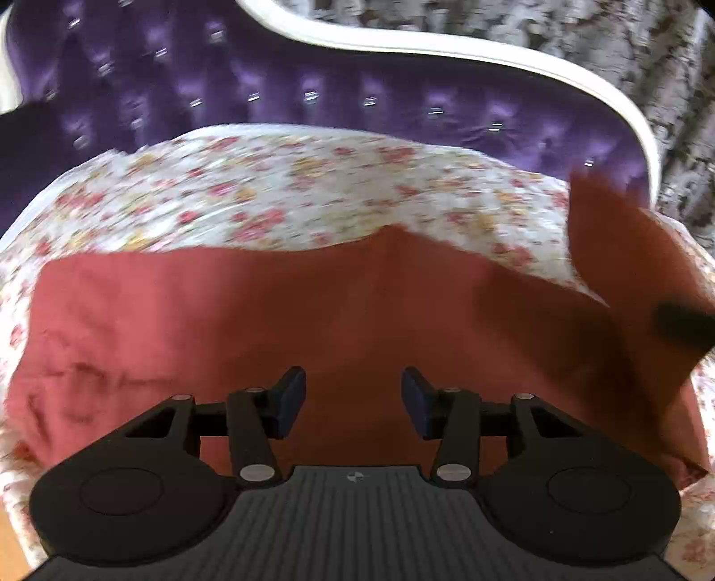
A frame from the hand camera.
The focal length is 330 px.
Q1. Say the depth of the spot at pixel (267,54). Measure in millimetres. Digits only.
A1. 402

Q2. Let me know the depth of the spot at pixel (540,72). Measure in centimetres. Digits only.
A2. 37.2

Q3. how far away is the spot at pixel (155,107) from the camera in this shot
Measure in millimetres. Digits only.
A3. 409

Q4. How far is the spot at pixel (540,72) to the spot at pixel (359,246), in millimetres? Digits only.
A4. 446

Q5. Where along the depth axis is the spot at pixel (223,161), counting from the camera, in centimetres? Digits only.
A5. 37.2

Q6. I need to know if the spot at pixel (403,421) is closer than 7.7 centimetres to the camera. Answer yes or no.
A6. no

